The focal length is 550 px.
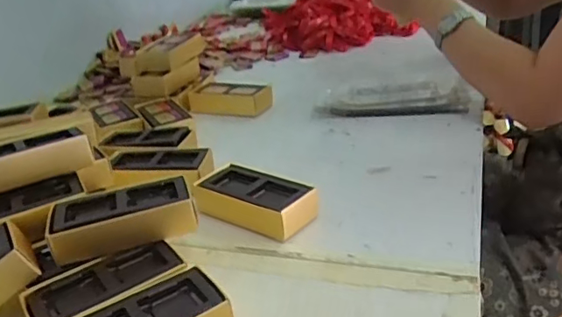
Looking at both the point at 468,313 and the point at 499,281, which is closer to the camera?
the point at 468,313

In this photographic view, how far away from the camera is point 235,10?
1496mm

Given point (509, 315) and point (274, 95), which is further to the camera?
point (274, 95)

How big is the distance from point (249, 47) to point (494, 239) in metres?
0.62

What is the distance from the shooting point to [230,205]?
52.0 cm

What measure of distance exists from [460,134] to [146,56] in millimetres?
476

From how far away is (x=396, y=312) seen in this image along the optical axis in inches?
15.72

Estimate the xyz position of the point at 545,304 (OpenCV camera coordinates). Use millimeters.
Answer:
(336, 185, 698)

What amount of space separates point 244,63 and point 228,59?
34 millimetres

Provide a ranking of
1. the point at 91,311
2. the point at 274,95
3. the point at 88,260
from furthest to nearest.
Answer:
the point at 274,95
the point at 88,260
the point at 91,311

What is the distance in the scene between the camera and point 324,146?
672mm

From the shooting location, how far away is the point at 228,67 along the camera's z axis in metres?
1.06

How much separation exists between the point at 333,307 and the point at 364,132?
1.060 feet

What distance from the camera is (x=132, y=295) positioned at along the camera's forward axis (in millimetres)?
397

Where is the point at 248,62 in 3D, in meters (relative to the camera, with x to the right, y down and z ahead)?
(-0.065, -0.189, 1.084)

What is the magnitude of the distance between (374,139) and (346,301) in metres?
0.29

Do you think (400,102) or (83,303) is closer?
(83,303)

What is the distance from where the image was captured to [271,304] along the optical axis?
42.4 centimetres

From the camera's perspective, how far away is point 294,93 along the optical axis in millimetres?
886

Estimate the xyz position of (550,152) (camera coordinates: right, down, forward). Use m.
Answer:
(0.387, -0.008, 0.789)

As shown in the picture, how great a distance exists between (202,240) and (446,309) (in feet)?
0.74

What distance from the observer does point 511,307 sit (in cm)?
73.3

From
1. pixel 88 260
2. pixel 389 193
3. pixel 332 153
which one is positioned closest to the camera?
pixel 88 260
